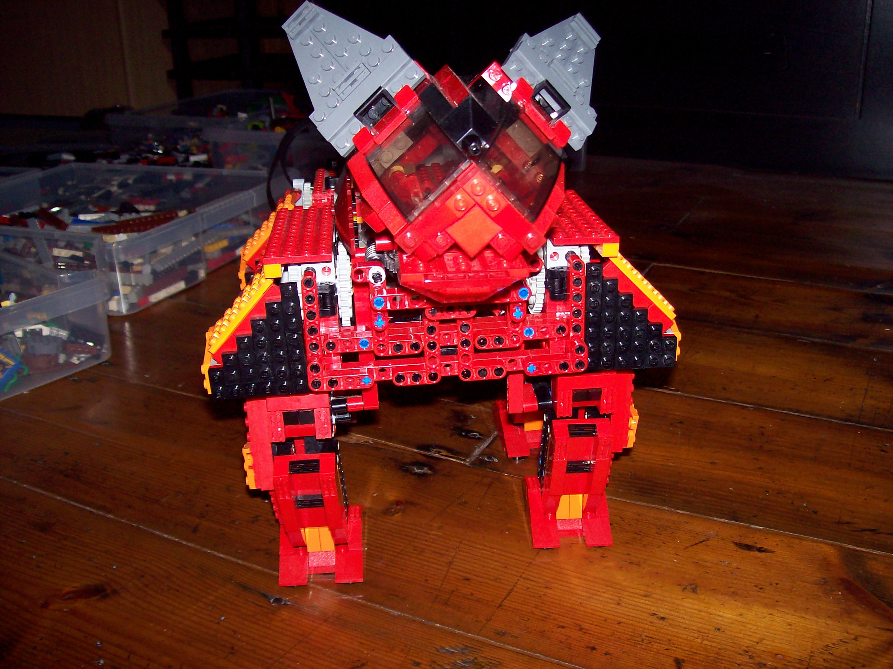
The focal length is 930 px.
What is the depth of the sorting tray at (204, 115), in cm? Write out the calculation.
Opposite edges: (112, 142), (296, 106)
Real span: about 37.7 cm
Span in the image = sqrt((296 - 112)^2 + (142 - 106)^2) = 187 px
Distance from the camera = focal length * real span / span in the image = 930 * 37.7 / 187 = 187.5 cm
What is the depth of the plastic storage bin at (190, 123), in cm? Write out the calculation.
Opposite edges: (110, 135), (293, 103)
Real span: about 37.3 cm
Span in the image = sqrt((293 - 110)^2 + (135 - 103)^2) = 186 px
Distance from the camera = focal length * real span / span in the image = 930 * 37.3 / 186 = 186.5 cm
